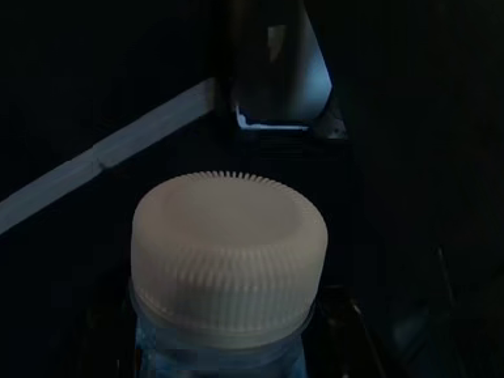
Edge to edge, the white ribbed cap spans 0.026 m.
